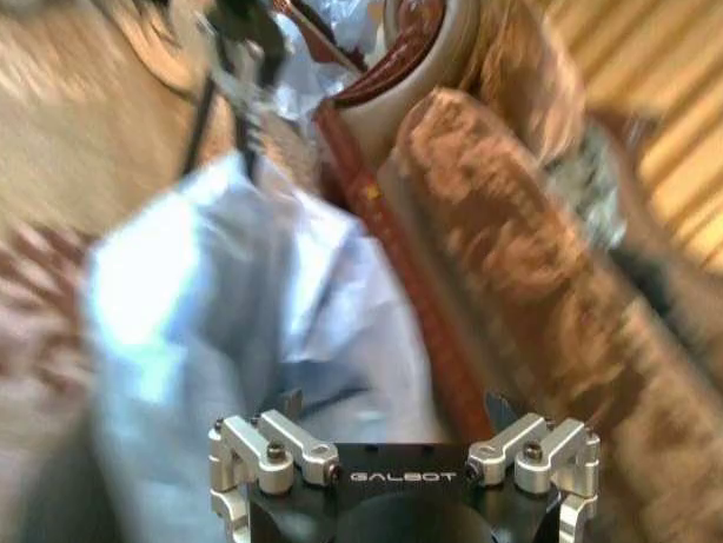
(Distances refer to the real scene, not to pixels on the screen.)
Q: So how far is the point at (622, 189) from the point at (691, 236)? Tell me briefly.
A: Close to 25.1 in.
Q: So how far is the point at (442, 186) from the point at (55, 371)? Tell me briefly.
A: Close to 27.1 in.
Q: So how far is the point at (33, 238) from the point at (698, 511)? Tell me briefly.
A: Close to 37.6 in.
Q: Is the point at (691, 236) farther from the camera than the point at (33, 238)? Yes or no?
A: yes
